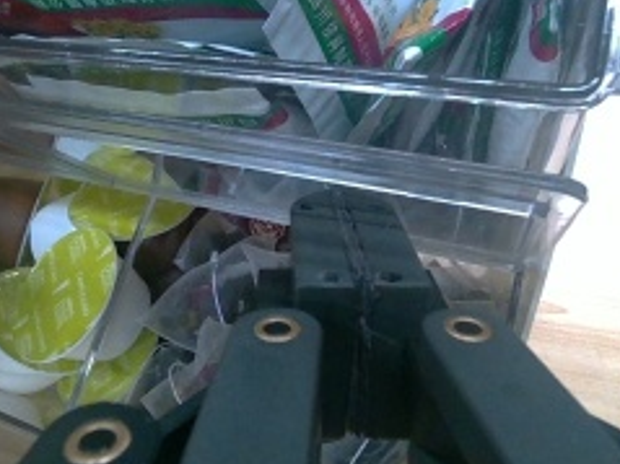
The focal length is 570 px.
measured depth of the surface at (3, 439) = 267 millimeters
measured depth of the surface at (455, 128) = 144 millimeters
measured depth of the surface at (548, 60) = 104 millimeters
measured depth of the surface at (118, 221) = 223 millimeters
measured depth of the surface at (608, 76) = 80 millimeters
measured depth of the surface at (341, 229) = 106 millimeters
